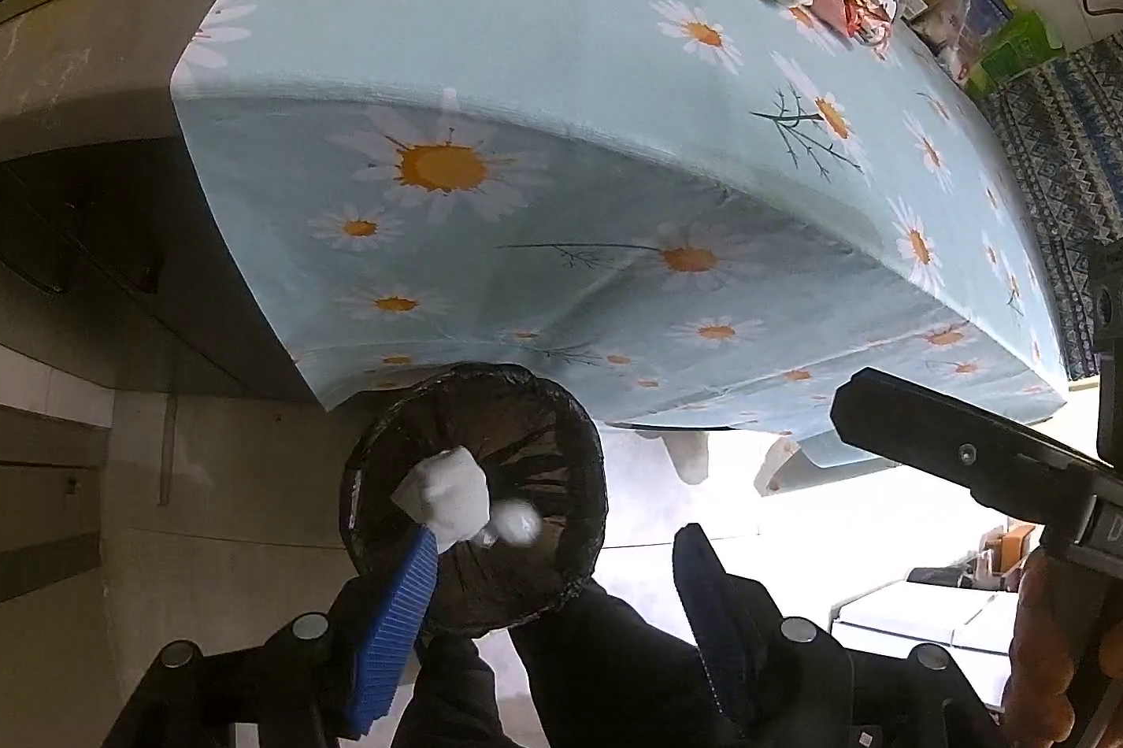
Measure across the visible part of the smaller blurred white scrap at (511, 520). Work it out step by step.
Actual size: about 5.5 cm
Endpoints: (492, 514), (541, 531)
Size in the image = sqrt((541 - 492)^2 + (531 - 514)^2) = 52 px
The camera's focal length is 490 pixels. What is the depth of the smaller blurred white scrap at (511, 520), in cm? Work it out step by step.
Depth = focal length * actual size / size in the image = 490 * 5.5 / 52 = 51.8 cm
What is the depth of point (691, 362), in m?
0.343
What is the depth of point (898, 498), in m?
1.511
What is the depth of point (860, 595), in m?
1.376
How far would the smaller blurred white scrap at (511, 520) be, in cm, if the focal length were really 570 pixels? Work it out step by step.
Depth = focal length * actual size / size in the image = 570 * 5.5 / 52 = 60.3 cm
